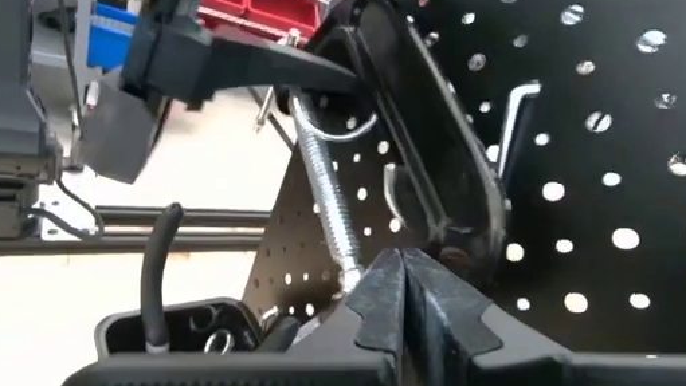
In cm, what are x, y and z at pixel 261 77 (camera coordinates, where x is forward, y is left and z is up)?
(16.0, 3.0, 4.3)

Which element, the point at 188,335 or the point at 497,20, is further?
the point at 188,335

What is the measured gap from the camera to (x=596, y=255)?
125 millimetres

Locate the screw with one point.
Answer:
(328, 203)

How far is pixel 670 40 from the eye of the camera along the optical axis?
0.113 meters

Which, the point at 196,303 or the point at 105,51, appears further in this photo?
the point at 105,51

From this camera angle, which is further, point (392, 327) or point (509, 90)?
point (509, 90)

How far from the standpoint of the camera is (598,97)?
0.126m

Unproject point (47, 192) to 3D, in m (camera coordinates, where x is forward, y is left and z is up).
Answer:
(0.499, 0.334, 0.001)

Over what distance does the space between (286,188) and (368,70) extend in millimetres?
95

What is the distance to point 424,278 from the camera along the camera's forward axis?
0.283ft

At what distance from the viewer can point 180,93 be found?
15.0 centimetres

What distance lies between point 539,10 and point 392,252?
0.324ft

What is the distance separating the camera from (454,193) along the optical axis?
5.85 inches

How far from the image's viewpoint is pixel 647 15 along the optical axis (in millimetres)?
117

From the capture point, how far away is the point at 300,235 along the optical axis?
24.1cm

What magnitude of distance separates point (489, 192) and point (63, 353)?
41.8cm
